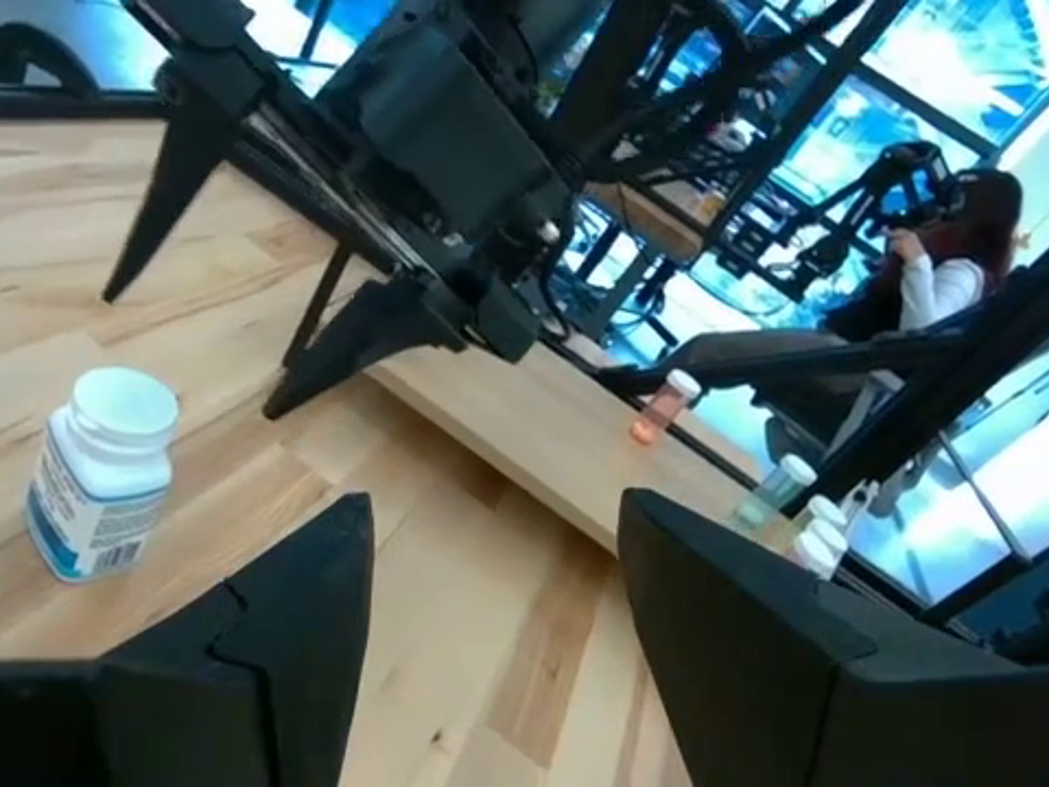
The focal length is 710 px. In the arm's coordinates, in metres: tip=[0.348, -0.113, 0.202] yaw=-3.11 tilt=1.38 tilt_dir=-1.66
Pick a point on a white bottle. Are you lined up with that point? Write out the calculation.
White bottle: at (101, 482)
Going straight down, the gripper lands: below the picture
Error right in the picture ≈ -0.067 m
Error up in the picture ≈ 0.126 m
Picture right, in the arm's axes = (cos(yaw), sin(yaw)) = (cos(-3.11), sin(-3.11)) = (-1.000, -0.032)
Picture up, in the arm's axes = (-sin(yaw), cos(yaw)) = (0.032, -1.000)
Move = error right * picture right + error up * picture up = -0.067 * (-1.000, -0.032) + 0.126 * (0.032, -1.000) = (0.071, -0.124) m
New position = tip + move = (0.348, -0.113) + (0.071, -0.124) = (0.419, -0.237) m
Distance to move = sqrt(0.071^2 + (-0.124)^2) = 0.143 m
Lined up (within 0.02 m)? 0.143 >= 0.02, so no
